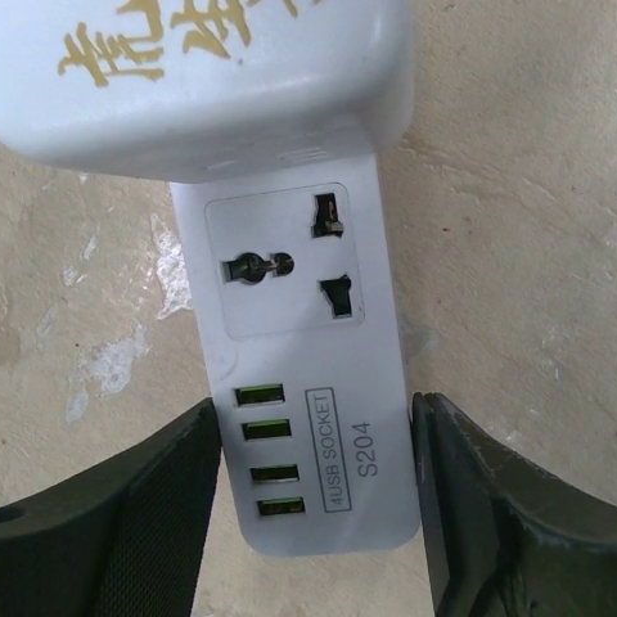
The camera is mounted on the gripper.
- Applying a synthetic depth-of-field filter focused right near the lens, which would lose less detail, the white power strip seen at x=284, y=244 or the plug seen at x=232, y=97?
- the plug
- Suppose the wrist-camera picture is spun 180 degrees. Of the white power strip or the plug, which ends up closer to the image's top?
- the white power strip
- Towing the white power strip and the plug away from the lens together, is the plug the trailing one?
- yes
